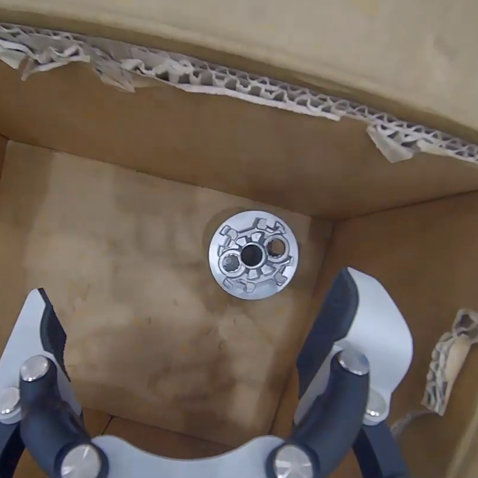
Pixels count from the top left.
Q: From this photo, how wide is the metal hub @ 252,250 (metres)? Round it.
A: 0.06 m
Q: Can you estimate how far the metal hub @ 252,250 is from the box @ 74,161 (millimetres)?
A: 167 mm
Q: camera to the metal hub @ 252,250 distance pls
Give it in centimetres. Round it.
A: 19 cm
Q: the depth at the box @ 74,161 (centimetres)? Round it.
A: 24 cm
